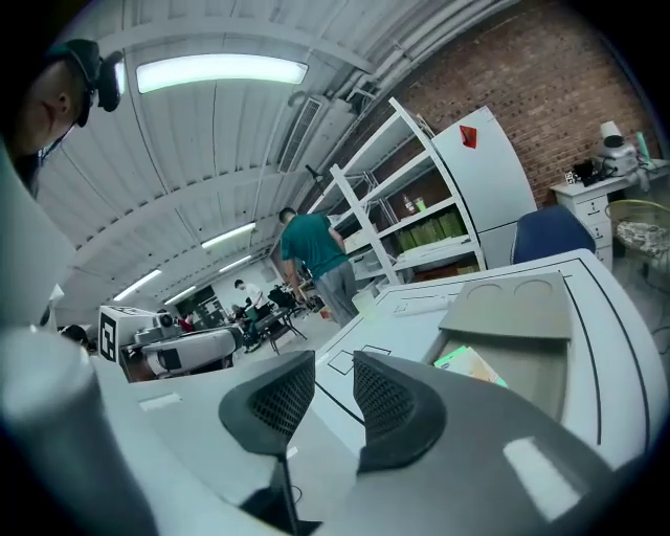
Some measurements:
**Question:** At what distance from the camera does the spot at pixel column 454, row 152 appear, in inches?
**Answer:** Estimated at 34 in.

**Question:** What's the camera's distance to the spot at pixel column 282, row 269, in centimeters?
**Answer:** Somewhere near 528 cm.

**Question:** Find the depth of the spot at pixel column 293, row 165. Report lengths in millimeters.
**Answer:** Maybe 2175 mm.

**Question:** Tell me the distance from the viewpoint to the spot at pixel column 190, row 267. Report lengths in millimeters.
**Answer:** It's roughly 3686 mm from the lens.

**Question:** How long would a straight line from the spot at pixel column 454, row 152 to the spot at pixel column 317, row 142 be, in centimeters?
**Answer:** Around 178 cm.

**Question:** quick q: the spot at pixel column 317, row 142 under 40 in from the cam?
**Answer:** no

